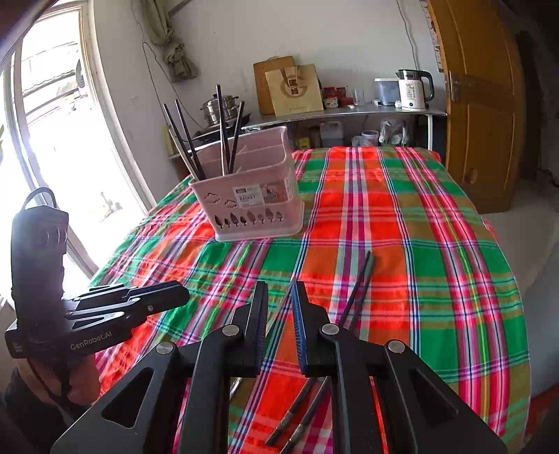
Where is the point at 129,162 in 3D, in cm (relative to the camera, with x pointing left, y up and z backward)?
(100.9, 48.6, -115.1)

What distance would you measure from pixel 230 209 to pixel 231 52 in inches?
65.82

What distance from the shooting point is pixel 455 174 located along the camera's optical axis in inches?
38.26

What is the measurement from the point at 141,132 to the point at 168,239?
125.1cm

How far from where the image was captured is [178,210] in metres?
0.485

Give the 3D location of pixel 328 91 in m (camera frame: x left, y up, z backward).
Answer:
(-0.352, 0.982, -1.215)

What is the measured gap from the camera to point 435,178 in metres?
0.339

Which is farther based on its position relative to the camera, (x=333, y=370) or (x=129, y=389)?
(x=333, y=370)

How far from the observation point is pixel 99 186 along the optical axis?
280.1 cm

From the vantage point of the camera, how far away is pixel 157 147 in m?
1.279

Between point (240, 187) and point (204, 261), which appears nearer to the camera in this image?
point (240, 187)

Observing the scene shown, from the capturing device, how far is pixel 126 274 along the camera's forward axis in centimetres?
34.4

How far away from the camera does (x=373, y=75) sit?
108.4 centimetres

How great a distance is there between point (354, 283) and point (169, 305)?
0.187 meters

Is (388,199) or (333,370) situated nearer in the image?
(333,370)

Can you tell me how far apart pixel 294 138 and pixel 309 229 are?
1.326 m

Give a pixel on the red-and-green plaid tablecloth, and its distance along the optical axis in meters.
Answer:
(401, 244), 0.240 meters

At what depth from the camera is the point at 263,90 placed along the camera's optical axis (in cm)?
133.3
